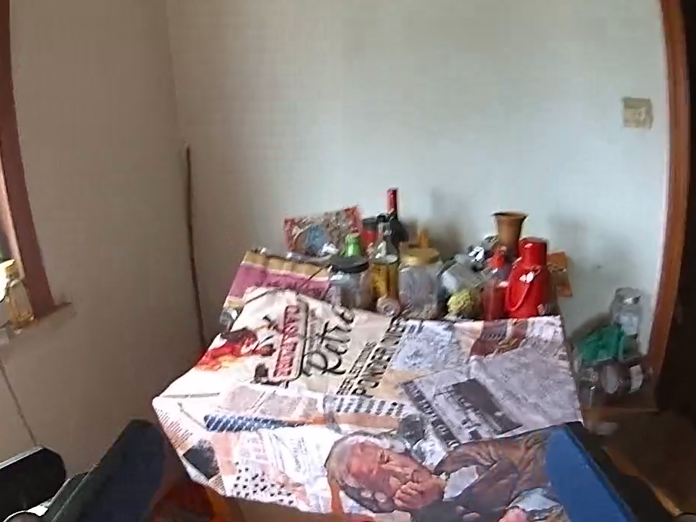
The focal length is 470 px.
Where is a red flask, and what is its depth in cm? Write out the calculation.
Pixel: (526, 294)
Opposite edges: (524, 318), (533, 237)
Apparent span = √((533 − 524)² + (318 − 237)²) = 81 px
True span ≈ 17.3 cm
Depth = focal length × true span ÷ apparent span = 470 × 17.3 ÷ 81 = 100.4 cm
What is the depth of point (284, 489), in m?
0.80
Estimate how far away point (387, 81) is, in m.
1.20
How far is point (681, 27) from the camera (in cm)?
84.3
